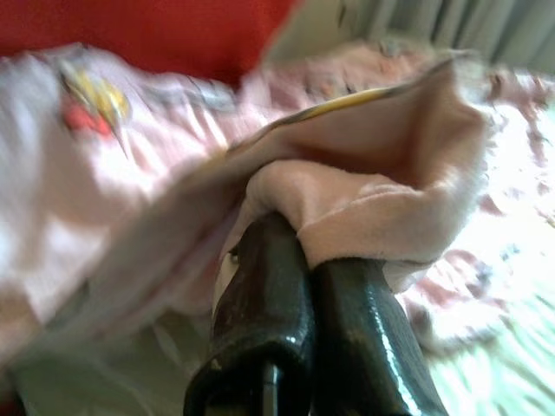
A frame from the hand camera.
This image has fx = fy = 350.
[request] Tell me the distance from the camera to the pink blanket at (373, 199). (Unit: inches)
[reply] About 2.6 inches
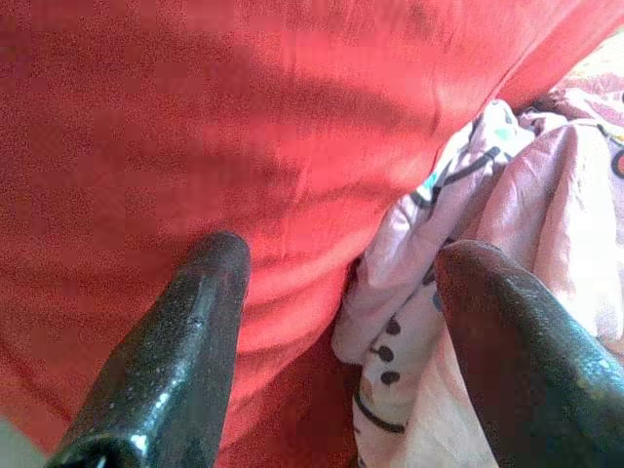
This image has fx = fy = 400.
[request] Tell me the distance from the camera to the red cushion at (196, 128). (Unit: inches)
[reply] About 3.4 inches
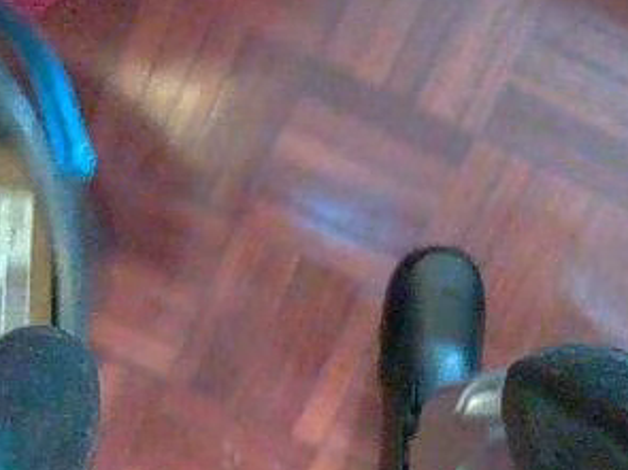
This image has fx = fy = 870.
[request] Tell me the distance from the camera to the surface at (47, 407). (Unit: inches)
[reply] About 3.0 inches
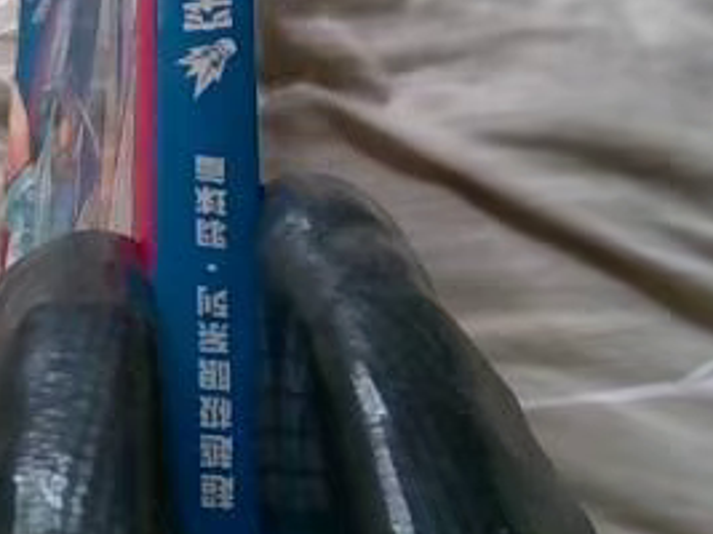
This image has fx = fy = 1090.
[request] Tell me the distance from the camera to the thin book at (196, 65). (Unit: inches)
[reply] About 3.8 inches
